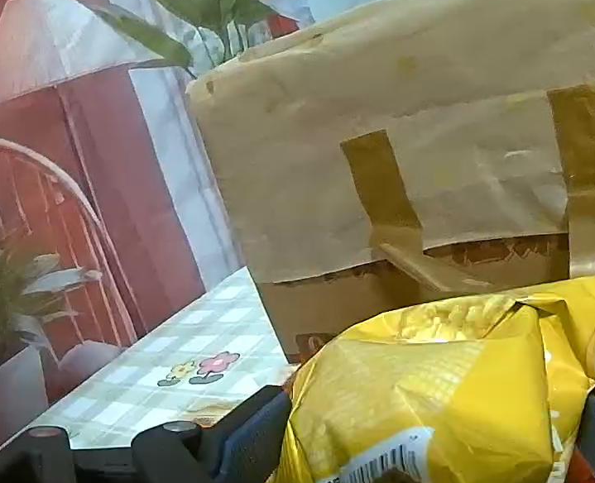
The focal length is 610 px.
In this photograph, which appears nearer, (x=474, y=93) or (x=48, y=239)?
(x=474, y=93)

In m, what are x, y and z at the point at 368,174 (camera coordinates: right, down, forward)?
(0.036, -0.034, 0.317)

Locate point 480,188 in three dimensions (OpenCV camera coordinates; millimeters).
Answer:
(87, -26, 286)

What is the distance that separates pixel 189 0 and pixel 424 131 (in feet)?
2.13

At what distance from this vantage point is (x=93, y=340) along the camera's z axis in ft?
2.29

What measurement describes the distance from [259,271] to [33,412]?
400 millimetres

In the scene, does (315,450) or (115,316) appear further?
(115,316)

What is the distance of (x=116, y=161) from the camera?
0.74m

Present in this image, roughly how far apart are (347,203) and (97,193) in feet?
1.55

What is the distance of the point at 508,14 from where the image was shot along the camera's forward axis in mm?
243

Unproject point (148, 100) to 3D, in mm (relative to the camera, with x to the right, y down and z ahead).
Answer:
(-199, -180, 778)

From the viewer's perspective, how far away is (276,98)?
1.081 feet

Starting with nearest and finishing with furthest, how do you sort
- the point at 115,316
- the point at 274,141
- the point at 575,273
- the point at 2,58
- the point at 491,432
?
1. the point at 491,432
2. the point at 575,273
3. the point at 274,141
4. the point at 2,58
5. the point at 115,316

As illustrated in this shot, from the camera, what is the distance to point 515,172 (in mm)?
272

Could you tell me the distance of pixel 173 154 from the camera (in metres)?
0.80

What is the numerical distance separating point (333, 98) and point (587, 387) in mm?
225

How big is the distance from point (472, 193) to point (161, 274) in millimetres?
555

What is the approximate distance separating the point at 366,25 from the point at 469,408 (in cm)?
21.9

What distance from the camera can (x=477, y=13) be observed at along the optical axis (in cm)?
24.9

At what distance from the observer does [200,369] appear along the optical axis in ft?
1.79

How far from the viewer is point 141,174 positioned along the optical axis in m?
0.77

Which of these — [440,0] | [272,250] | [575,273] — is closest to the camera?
[575,273]

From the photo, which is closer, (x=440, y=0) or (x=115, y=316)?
(x=440, y=0)
